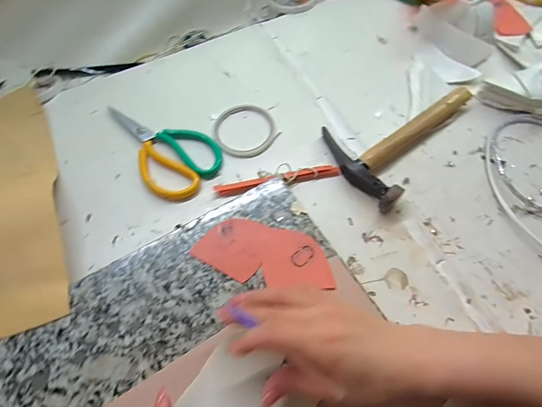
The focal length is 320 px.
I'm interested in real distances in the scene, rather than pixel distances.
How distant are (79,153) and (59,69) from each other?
0.642 feet

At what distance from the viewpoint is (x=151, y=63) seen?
0.520 m

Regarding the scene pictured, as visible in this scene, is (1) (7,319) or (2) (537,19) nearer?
(1) (7,319)

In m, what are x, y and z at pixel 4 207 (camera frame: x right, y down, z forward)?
(-0.304, 0.005, 0.363)

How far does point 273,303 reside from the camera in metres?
0.263

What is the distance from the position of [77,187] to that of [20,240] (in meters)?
0.090

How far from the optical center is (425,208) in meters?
0.403

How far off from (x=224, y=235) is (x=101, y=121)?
0.870 feet

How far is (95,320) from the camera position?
0.311 meters

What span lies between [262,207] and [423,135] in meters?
0.260

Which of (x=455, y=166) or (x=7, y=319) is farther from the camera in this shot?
(x=455, y=166)

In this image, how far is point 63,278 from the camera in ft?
1.108

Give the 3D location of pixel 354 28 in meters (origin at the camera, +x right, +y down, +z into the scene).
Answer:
(0.148, -0.311, 0.569)

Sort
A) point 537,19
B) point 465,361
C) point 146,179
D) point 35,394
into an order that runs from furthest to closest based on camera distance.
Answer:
point 537,19, point 146,179, point 35,394, point 465,361

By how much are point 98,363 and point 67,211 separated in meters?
0.187

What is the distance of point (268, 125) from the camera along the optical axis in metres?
0.456

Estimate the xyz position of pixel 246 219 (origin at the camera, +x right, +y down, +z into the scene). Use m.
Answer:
(-0.028, 0.019, 0.362)

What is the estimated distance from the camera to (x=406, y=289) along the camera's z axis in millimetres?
352

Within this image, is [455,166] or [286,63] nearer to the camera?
[455,166]

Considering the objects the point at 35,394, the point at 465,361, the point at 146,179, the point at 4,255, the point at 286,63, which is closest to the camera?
the point at 465,361

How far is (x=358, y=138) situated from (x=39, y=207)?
1.364 feet

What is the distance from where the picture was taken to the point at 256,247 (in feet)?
1.131

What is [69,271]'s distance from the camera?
1.128 feet
